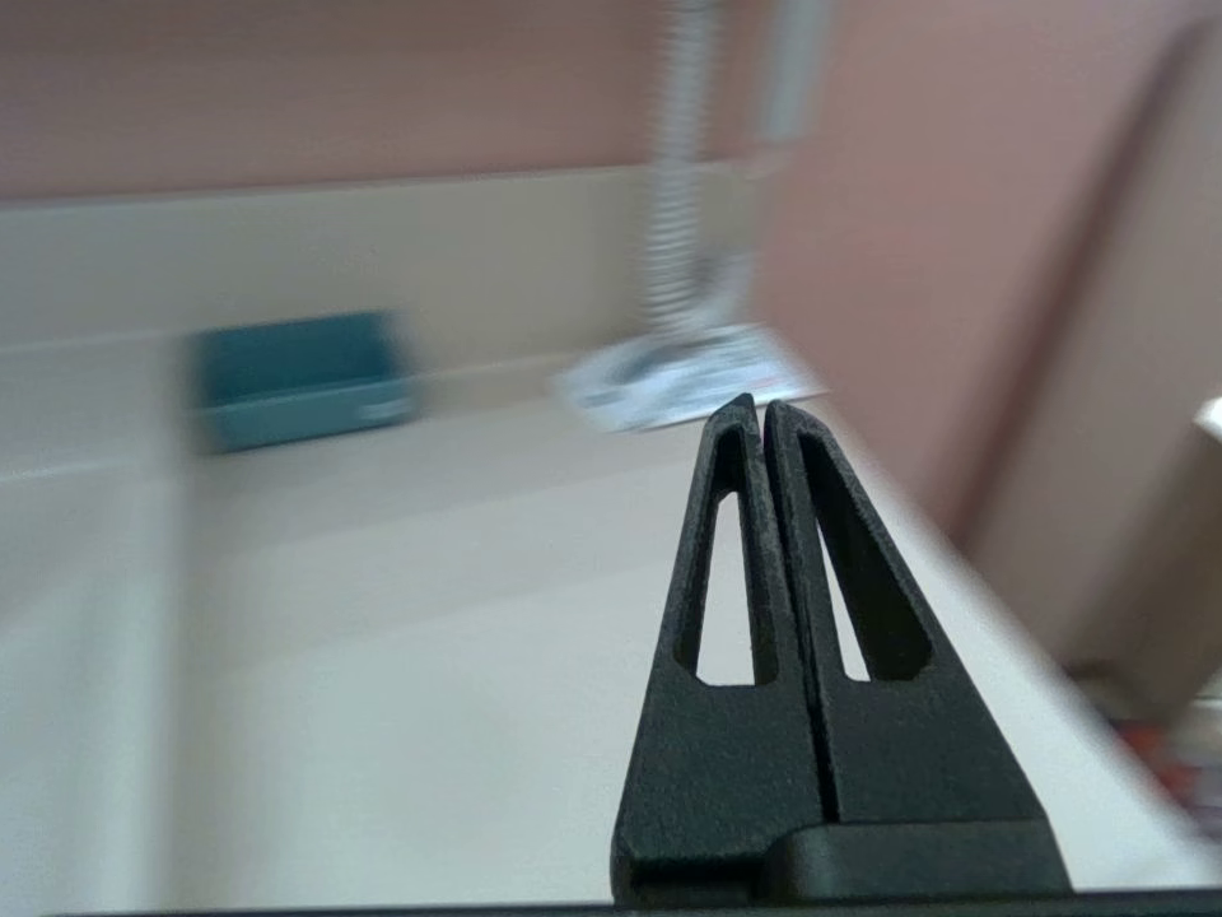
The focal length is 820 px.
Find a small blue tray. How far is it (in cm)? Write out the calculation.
Position in the image: (298, 375)
Endpoints: (293, 321), (311, 439)
Apparent size = sqrt((311 - 293)**2 + (439 - 321)**2) = 119 px
Actual size ~ 7.3 cm
Distance from the camera = focal length * actual size / apparent size = 820 * 7.3 / 119 = 50.3 cm
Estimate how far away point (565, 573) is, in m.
0.446
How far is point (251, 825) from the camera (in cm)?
33.1
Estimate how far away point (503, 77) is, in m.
0.470
